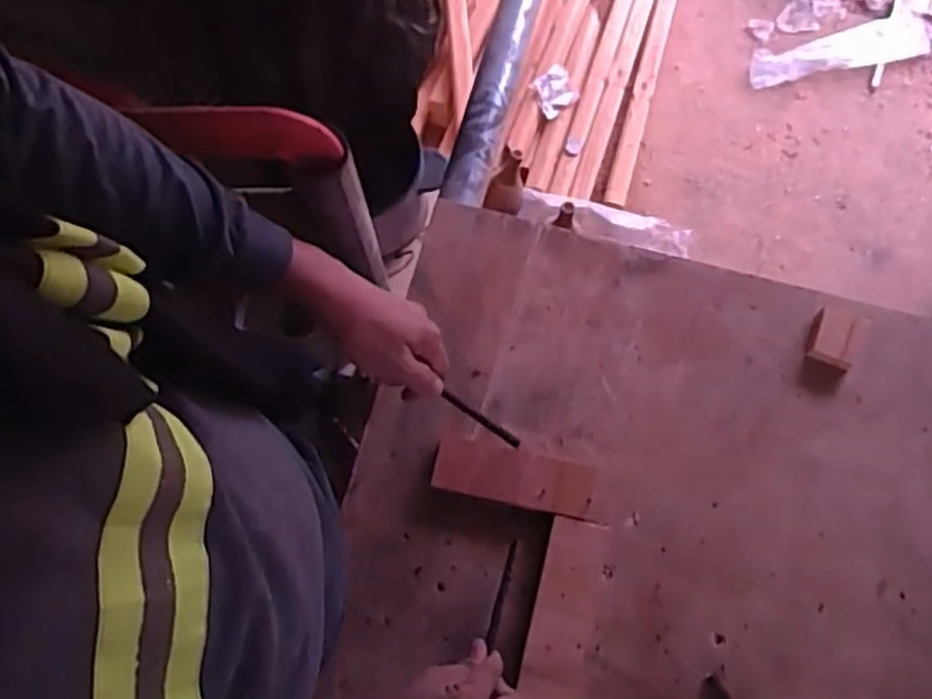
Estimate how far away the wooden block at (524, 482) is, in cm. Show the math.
Opposite edges: (435, 456), (597, 494)
Real span ~ 15.0 cm
Span in the image = sqrt((597 - 435)**2 + (494 - 456)**2) = 166 px
Focal length ~ 760 px
Depth = focal length * real span / span in the image = 760 * 15.0 / 166 = 68.7 cm
